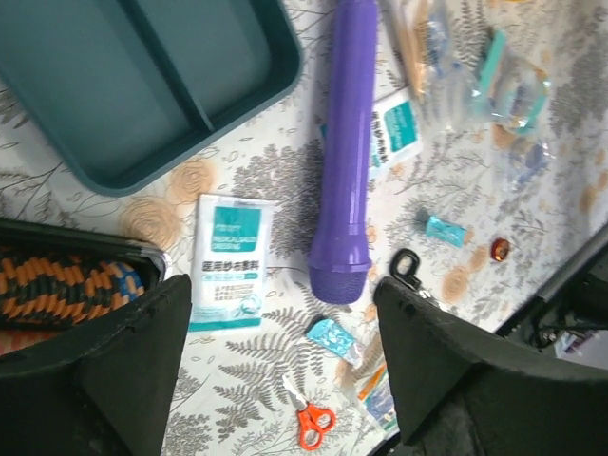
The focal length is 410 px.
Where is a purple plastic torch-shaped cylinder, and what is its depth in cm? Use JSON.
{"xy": [339, 261], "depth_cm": 29.5}
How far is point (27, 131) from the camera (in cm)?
22.0
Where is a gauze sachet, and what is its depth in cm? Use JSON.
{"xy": [233, 230], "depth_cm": 29.1}
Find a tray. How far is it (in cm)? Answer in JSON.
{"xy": [138, 76], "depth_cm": 23.9}
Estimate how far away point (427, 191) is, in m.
0.384
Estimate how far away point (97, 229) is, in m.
0.249
